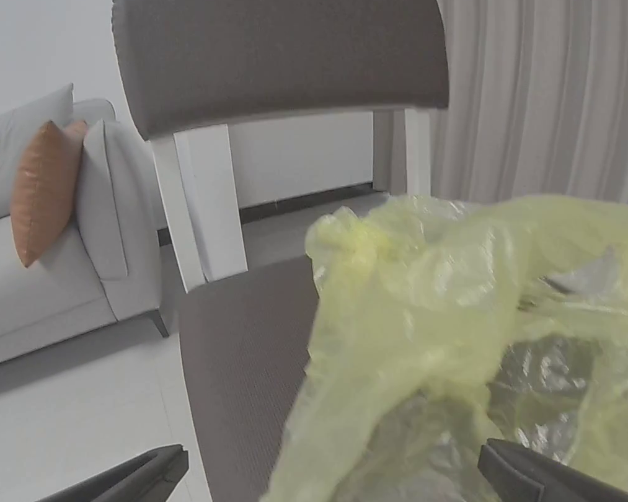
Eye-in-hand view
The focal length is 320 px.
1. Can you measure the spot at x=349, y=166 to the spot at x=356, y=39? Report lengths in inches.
approx. 66.3 inches
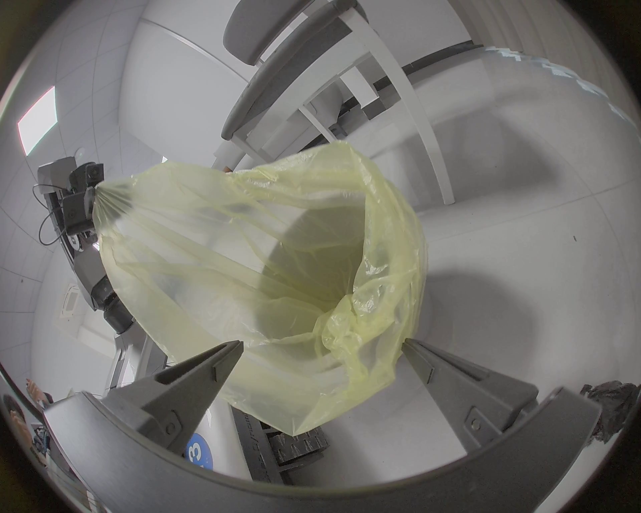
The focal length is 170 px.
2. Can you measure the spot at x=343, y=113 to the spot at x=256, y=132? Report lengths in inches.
approx. 66.2 inches
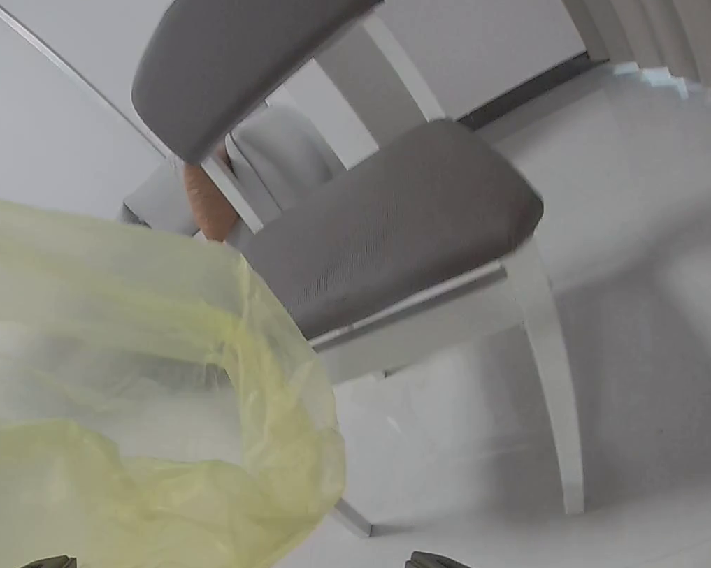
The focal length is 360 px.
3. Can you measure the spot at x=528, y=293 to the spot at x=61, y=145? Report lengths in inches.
approx. 92.4 inches
